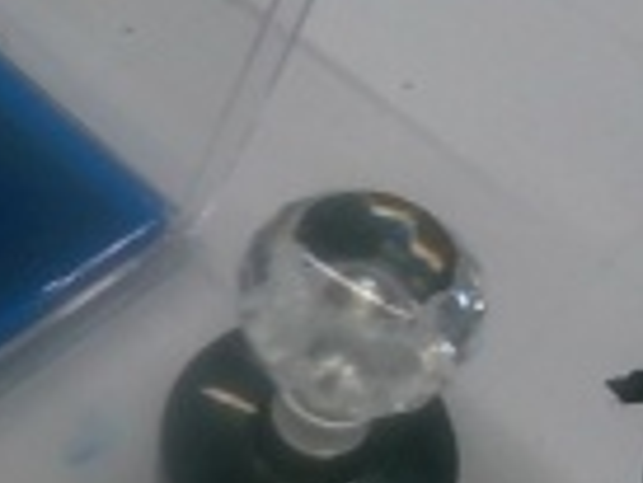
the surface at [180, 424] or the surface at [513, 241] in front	The surface at [180, 424]
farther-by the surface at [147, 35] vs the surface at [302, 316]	13.0 centimetres
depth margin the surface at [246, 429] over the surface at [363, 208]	2.9 centimetres
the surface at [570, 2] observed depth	30.4 centimetres
